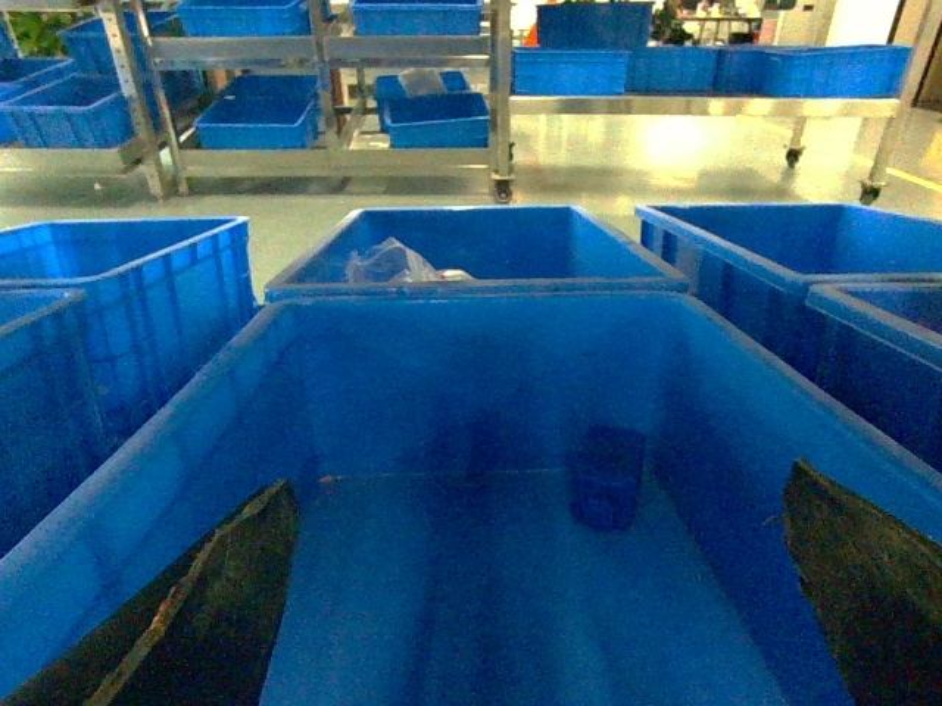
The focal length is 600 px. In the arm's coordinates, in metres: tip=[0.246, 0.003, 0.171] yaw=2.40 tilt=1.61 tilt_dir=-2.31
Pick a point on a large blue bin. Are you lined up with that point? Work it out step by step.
Large blue bin: at (473, 617)
Where the gripper would land if lowered straight down: below the image
Offset right in the image ~ -0.014 m
Offset up in the image ~ 0.175 m
Image right, in the arm's axes = (cos(yaw), sin(yaw)) = (cos(2.40), sin(2.40)) = (-0.737, 0.675)
Image up, in the arm's axes = (-sin(yaw), cos(yaw)) = (-0.675, -0.737)
Move = offset right * image right + offset up * image up = -0.014 * (-0.737, 0.675) + 0.175 * (-0.675, -0.737) = (-0.108, -0.138) m
New position = tip + move = (0.246, 0.003) + (-0.108, -0.138) = (0.138, -0.135) m
Length of the move = sqrt((-0.108)**2 + (-0.138)**2) = 0.175 m
Lined up (within 0.02 m)? 0.175 >= 0.02, so no
